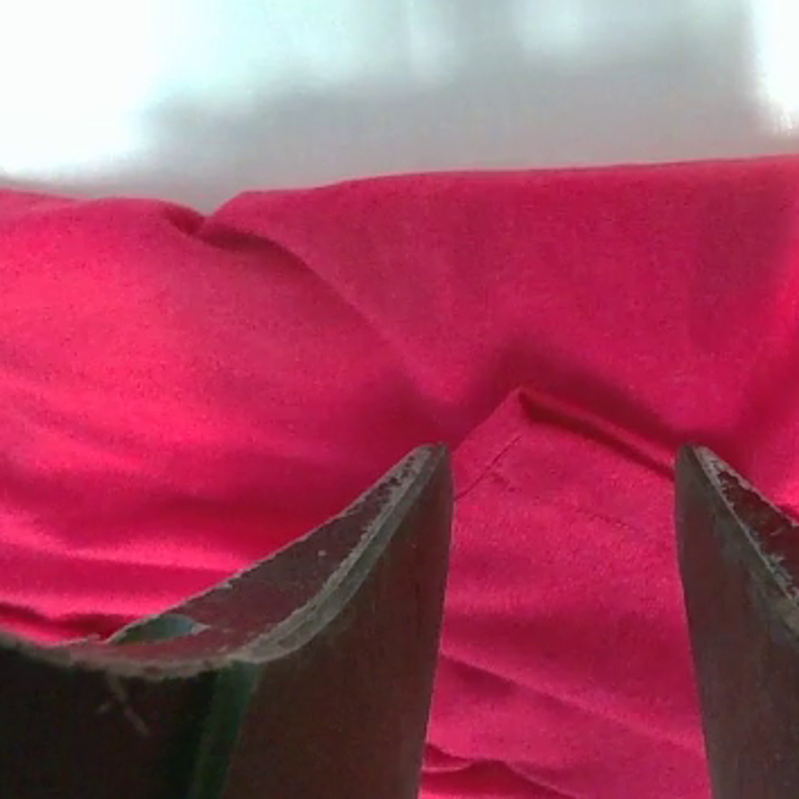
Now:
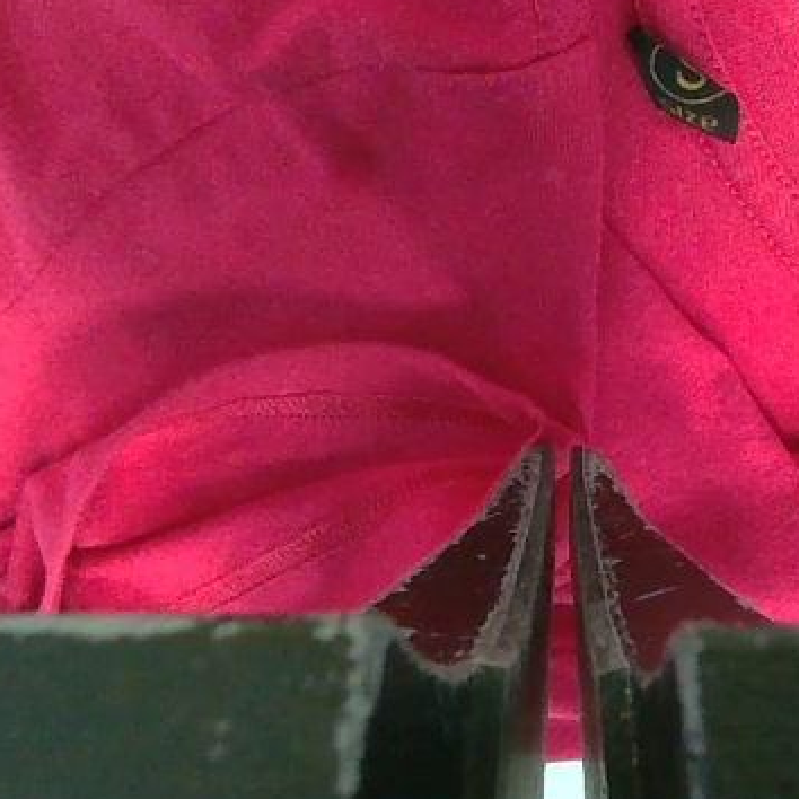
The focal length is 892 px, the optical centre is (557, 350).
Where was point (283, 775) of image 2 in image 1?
on the gripper
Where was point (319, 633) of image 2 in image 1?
on the gripper
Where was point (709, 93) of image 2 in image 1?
out of view
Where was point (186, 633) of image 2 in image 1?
on the gripper
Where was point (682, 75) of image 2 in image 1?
out of view
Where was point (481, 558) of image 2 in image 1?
on the gripper
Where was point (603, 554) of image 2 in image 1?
on the gripper
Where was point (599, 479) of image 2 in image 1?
on the gripper
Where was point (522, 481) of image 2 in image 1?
on the gripper
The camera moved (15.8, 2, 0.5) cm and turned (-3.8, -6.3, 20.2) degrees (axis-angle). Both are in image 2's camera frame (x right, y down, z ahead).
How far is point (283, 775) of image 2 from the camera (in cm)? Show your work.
Match in image 1: it moves with the camera, so can't triangulate
Depth by eye ~ 3.2 cm
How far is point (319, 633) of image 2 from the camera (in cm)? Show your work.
Match in image 1: it moves with the camera, so can't triangulate
Depth by eye ~ 3.6 cm
